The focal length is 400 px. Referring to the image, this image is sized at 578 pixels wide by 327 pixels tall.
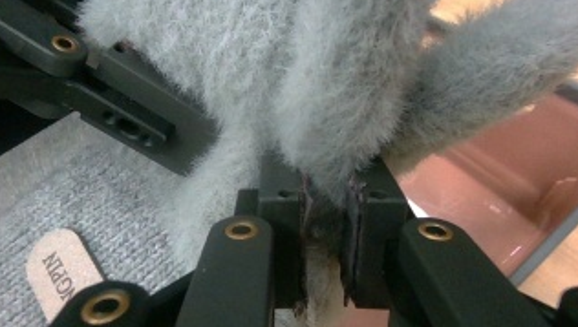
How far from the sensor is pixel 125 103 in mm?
84

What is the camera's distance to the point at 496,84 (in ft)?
0.251

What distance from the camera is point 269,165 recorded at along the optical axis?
0.265 ft

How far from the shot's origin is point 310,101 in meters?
0.076

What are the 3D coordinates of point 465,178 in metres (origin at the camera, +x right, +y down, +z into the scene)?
(0.123, 0.010, 0.281)

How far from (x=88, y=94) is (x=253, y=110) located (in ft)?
0.130

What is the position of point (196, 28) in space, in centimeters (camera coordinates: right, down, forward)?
(-1.9, -2.8, 8.0)

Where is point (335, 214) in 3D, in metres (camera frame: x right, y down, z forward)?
(0.010, 0.011, 0.087)

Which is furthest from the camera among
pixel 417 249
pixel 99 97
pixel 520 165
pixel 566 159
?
pixel 520 165

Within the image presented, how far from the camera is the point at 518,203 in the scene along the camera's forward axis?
0.865 ft

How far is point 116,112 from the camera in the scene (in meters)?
0.085

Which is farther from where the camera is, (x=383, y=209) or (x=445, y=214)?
(x=445, y=214)

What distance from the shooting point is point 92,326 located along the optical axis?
0.160 ft

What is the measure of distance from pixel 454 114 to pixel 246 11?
47 millimetres

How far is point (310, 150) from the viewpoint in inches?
3.14

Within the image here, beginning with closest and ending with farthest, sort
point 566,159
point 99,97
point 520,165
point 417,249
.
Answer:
point 417,249, point 99,97, point 566,159, point 520,165

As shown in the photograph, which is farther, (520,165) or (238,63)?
(520,165)

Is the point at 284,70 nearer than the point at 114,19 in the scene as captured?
Yes

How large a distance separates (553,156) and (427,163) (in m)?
0.077

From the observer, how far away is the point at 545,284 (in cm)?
23.9

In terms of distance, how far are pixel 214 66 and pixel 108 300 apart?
0.049m

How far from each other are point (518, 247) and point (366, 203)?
22.4cm
